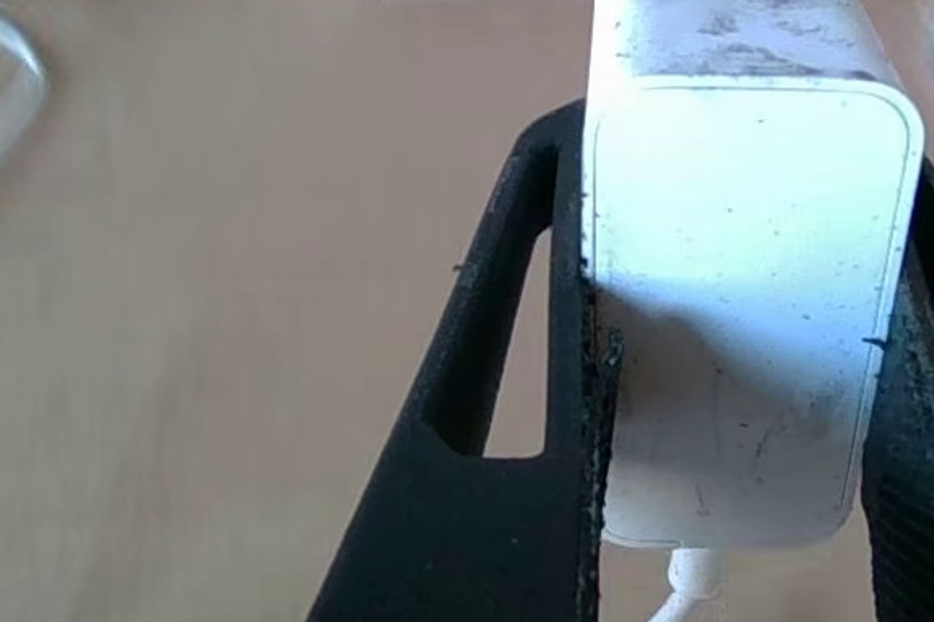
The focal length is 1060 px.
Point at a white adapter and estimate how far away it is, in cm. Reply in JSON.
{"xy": [749, 148], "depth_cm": 9.3}
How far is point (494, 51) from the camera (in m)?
0.37
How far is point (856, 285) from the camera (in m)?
0.10
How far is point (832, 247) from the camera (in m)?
0.10
